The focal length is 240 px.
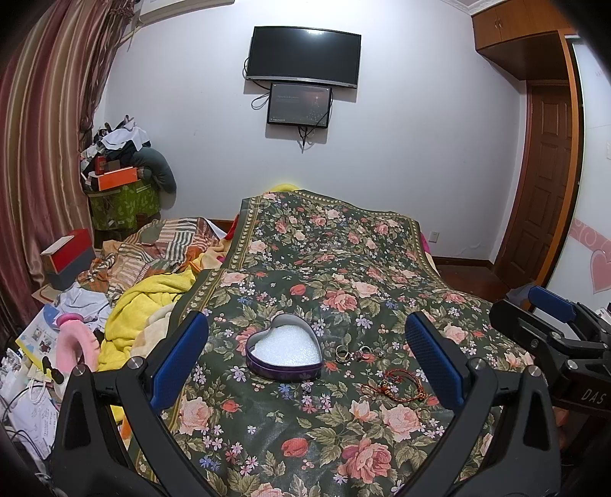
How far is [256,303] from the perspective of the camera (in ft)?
1.283

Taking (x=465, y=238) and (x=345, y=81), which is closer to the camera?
(x=345, y=81)

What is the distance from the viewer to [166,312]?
1.160 feet

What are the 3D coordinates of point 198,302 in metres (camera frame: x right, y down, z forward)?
(-0.189, 0.098, 0.374)

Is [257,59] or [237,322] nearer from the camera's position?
[237,322]

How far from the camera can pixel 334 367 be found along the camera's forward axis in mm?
298

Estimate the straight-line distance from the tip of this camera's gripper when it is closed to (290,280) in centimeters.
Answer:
31.2

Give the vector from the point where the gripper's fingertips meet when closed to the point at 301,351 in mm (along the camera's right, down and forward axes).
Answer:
(-6, 104, 159)

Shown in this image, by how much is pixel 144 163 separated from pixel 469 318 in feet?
5.782

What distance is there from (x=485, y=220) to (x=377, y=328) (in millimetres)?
2138

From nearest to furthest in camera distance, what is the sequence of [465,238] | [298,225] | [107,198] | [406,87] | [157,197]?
[298,225], [107,198], [406,87], [157,197], [465,238]

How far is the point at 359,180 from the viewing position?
1603 mm

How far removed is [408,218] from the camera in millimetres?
982

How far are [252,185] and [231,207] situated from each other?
0.228 meters

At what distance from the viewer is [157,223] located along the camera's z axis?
1.046 meters

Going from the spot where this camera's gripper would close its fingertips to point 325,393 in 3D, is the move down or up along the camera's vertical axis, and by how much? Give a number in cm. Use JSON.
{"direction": "down", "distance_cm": 15.1}

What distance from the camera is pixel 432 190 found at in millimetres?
1634

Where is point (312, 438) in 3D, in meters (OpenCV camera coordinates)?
(0.006, 0.207, 0.191)

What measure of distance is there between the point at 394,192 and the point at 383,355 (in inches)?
60.50

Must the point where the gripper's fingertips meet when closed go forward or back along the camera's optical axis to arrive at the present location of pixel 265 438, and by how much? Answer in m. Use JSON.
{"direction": "forward", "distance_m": 0.053}

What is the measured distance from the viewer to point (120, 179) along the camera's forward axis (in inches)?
42.06

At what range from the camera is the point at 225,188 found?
160.2 centimetres

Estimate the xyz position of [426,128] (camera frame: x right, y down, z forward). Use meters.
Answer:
(0.893, -0.875, 1.423)

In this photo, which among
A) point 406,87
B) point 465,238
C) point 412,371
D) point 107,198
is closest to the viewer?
point 412,371

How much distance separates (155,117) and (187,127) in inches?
12.10

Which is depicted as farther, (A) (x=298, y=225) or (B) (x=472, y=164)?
(B) (x=472, y=164)

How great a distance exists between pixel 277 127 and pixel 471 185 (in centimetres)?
164.7
